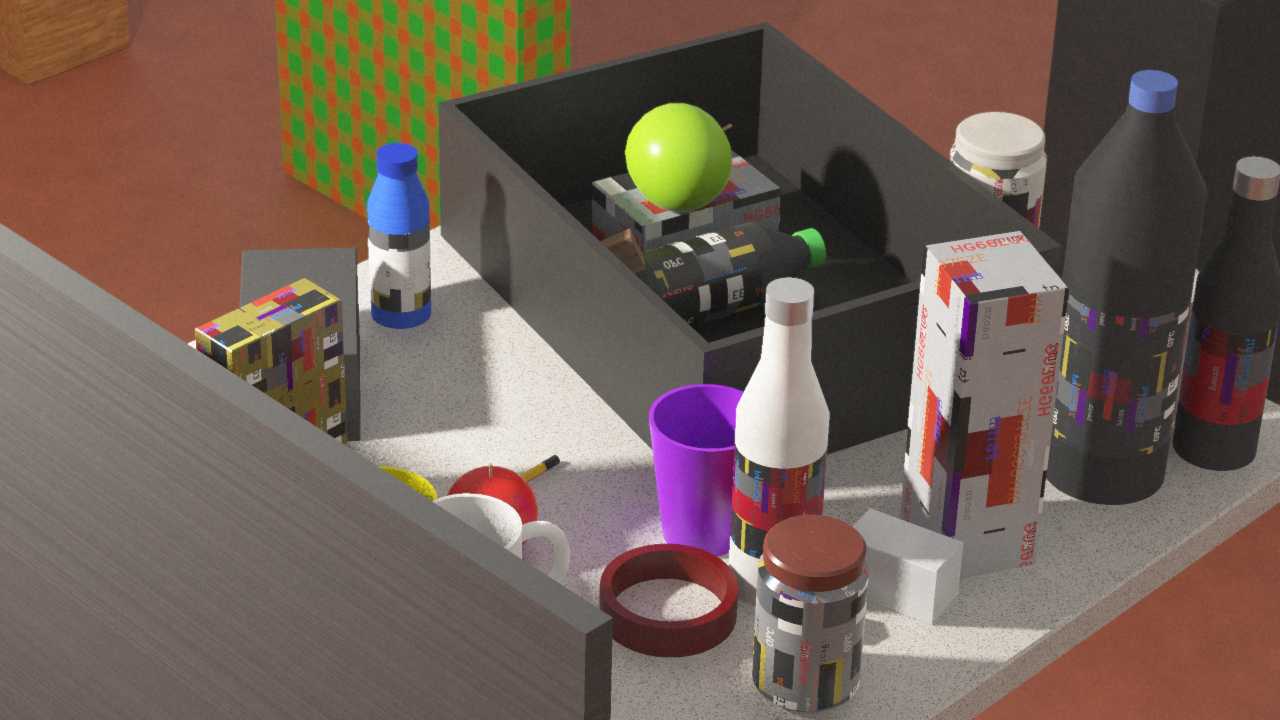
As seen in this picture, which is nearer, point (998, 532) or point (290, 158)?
point (998, 532)

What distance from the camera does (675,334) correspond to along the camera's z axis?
6.594ft

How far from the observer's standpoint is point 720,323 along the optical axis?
2.23m

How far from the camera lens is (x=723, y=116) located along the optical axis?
240.9 centimetres

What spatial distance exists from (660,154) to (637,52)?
2.46m

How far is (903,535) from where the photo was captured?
1.94 m

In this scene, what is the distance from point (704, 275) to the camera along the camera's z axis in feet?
7.16

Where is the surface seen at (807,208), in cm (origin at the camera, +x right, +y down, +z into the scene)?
(13.6, -12.3, 237.5)

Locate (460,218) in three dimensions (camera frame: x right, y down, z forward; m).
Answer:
(-0.140, -0.111, 2.288)

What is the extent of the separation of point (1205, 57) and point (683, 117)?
1.31 meters

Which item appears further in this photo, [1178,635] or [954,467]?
[1178,635]

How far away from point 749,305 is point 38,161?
7.588ft

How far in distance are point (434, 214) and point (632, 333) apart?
2012 millimetres

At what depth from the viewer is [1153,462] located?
203.9 centimetres

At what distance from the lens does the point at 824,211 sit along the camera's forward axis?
237.2cm

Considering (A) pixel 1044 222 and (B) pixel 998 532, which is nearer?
(B) pixel 998 532

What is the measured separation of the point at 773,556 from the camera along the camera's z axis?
5.917 ft
